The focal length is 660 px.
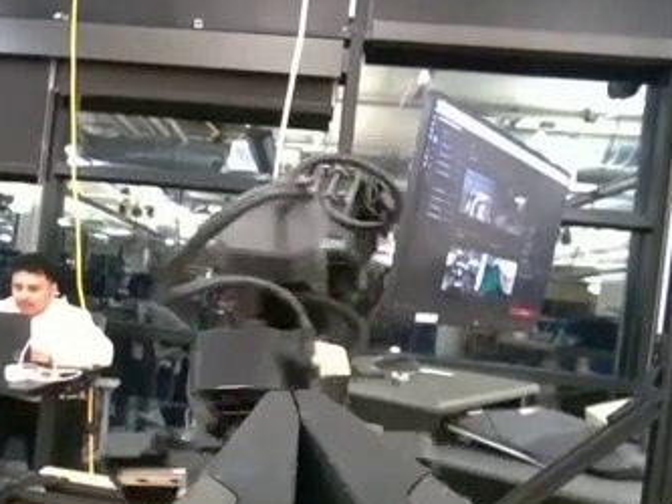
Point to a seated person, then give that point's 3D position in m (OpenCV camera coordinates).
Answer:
[31,327], at (-1.102, 0.270, 2.214)

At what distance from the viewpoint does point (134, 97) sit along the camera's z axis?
10.456 feet

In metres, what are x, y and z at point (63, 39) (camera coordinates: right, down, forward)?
(-1.347, -1.057, 3.133)

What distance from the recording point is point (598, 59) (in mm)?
3408

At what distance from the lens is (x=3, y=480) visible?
243.5 centimetres

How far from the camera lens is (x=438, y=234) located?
1192mm

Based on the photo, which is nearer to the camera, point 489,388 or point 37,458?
point 489,388

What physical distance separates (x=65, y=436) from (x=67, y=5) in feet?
6.943

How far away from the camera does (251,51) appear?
3.175 metres

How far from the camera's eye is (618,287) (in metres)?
3.727

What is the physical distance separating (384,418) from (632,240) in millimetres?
2991

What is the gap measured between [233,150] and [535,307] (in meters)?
2.283

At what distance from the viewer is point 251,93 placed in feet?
10.680

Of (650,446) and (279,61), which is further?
(279,61)

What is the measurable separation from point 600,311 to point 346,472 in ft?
12.815

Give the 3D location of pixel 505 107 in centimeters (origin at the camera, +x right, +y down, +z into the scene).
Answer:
(84.6, -73.4, 361.2)

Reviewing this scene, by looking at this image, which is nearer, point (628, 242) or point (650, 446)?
point (650, 446)

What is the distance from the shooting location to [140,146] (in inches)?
135.47
